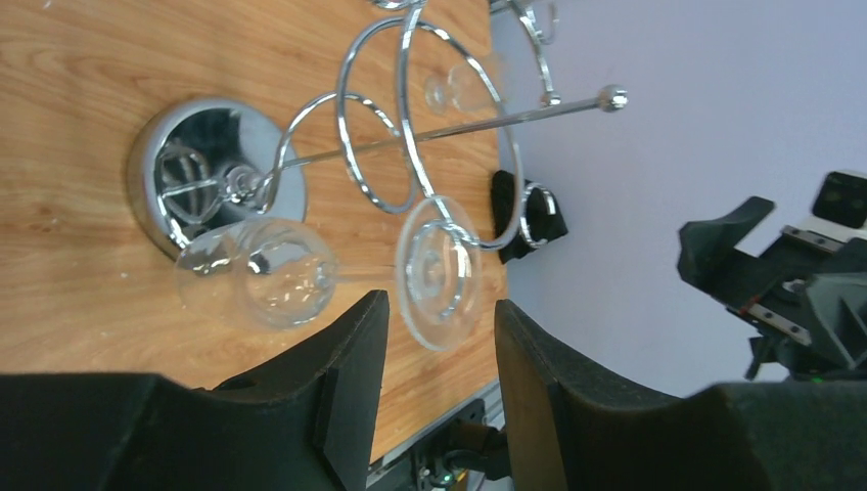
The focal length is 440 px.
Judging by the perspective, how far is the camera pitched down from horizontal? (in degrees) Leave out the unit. 33
